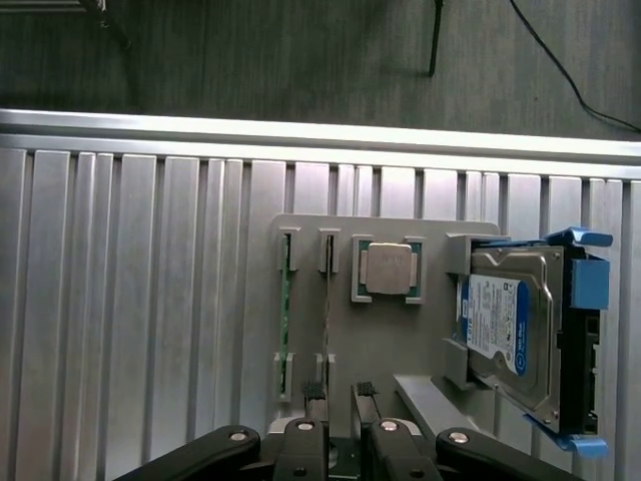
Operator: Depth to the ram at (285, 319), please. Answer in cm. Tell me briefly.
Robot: It's 33.6 cm away.
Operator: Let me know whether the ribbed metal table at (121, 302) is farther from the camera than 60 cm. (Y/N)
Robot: N
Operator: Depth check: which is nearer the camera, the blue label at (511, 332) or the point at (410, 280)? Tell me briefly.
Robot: The blue label at (511, 332) is closest.
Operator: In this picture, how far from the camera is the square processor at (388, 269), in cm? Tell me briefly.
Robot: 34.1 cm from the camera.
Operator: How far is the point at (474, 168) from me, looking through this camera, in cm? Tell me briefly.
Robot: About 36.8 cm.
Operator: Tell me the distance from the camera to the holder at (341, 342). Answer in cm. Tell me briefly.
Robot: Around 35.2 cm.
